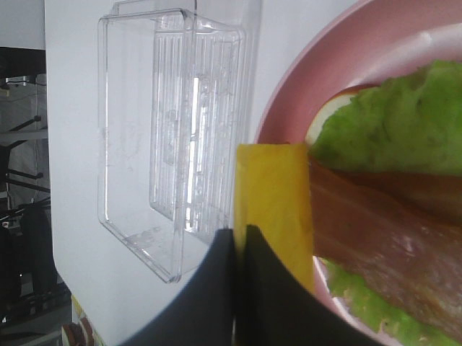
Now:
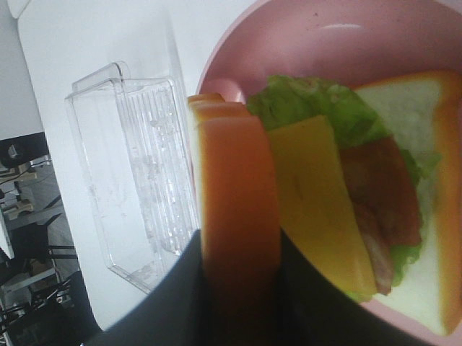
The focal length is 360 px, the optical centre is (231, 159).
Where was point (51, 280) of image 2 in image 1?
[2, 203]
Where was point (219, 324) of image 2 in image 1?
moved
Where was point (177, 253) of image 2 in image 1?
[185, 226]
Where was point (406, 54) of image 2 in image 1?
out of view
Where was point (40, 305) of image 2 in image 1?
out of view
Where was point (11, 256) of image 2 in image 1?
out of view
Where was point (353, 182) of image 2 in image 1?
out of view
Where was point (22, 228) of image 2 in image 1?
out of view
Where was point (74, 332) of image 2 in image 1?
[16, 262]
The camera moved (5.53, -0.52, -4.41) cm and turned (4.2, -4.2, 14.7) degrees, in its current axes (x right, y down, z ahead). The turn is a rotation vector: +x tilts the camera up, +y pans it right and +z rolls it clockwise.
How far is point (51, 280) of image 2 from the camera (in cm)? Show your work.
Same point in image 1: (2, 203)
Lens distortion: small
Without the rotation = (2, 203) rotated by (-4.2, 4.2, -14.7) degrees = (55, 280)
Parallax in x = 55 - 51 = 4 px, too small to triangulate
Depth by eye ≈ 367.1 cm
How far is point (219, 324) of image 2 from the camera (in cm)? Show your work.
Same point in image 1: it moved, so can't triangulate
Depth by eye ≈ 8.4 cm
